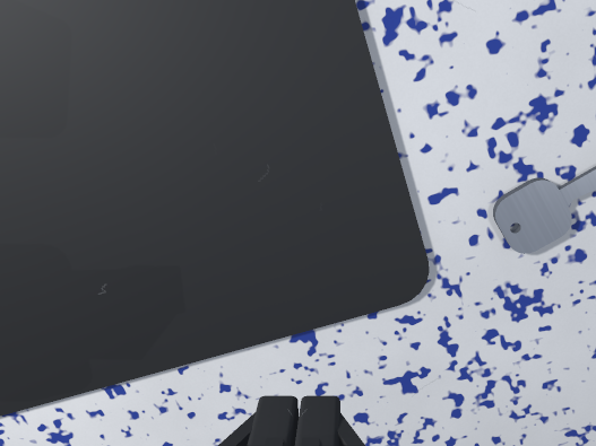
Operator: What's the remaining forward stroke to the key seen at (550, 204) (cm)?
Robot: 9.1 cm from the fingertips.
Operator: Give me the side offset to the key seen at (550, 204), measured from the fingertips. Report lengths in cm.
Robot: 8.2 cm right to line up with the key seen at (550, 204).
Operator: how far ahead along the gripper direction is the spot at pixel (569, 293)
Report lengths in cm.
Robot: Around 9.4 cm to go.
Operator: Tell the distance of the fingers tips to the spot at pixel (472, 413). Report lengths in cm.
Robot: Distance is 13.5 cm.
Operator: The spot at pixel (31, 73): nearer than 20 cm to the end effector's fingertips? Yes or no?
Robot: Yes
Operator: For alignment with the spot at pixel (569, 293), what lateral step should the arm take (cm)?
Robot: 9.6 cm right, more or less.
